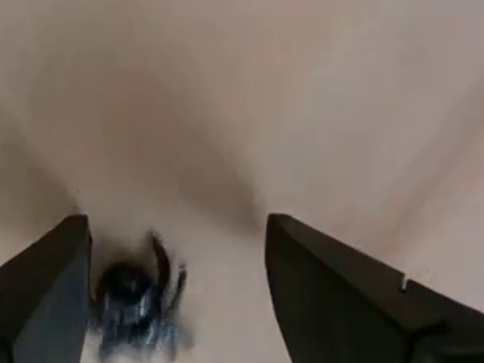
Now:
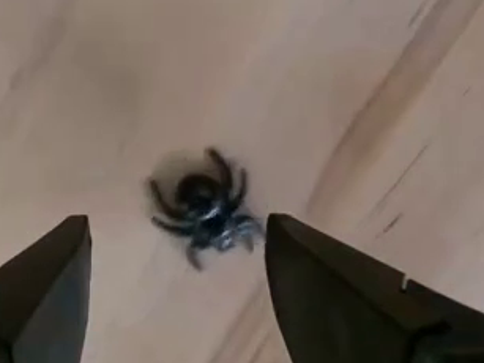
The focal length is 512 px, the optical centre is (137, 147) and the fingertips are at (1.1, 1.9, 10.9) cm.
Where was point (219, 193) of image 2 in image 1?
[149, 290]
